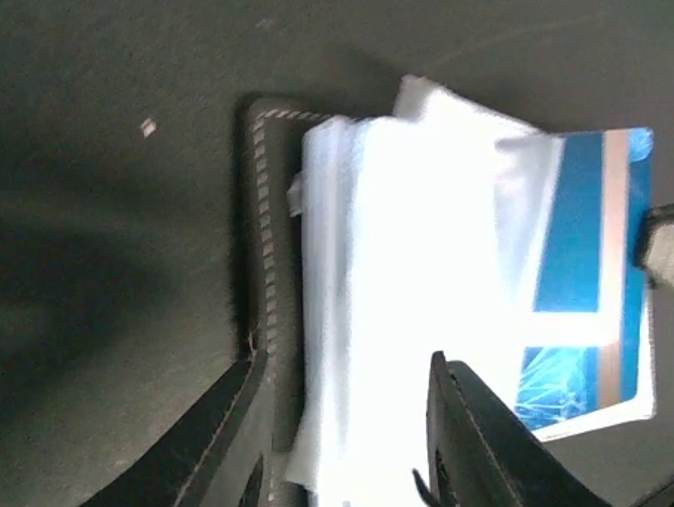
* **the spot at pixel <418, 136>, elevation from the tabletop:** 2 cm
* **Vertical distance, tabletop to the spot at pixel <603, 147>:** 3 cm
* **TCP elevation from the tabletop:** 4 cm
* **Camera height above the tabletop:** 11 cm
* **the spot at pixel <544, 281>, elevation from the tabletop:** 2 cm
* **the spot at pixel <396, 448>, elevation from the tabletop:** 2 cm
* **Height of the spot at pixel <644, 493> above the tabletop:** 0 cm
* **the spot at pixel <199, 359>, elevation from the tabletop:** 0 cm
